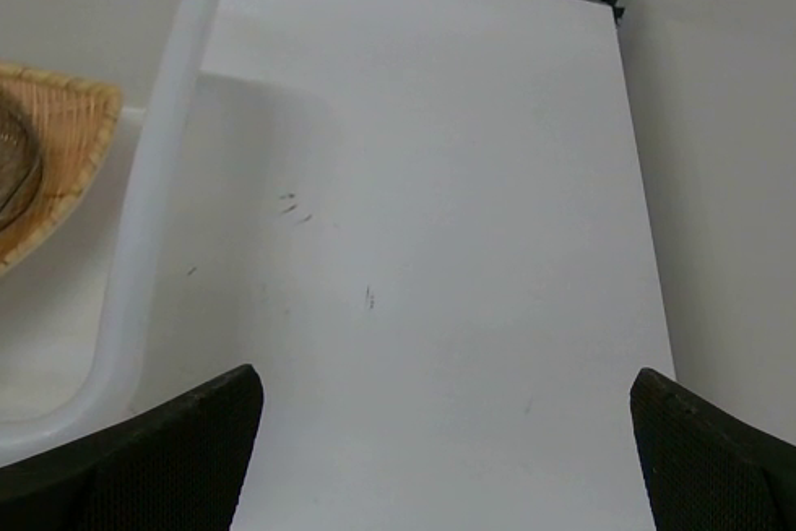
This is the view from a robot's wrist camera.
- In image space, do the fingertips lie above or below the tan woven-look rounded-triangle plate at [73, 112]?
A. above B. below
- B
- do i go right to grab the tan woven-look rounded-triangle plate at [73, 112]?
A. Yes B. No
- B
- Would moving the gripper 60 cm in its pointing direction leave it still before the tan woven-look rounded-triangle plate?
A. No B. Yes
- A
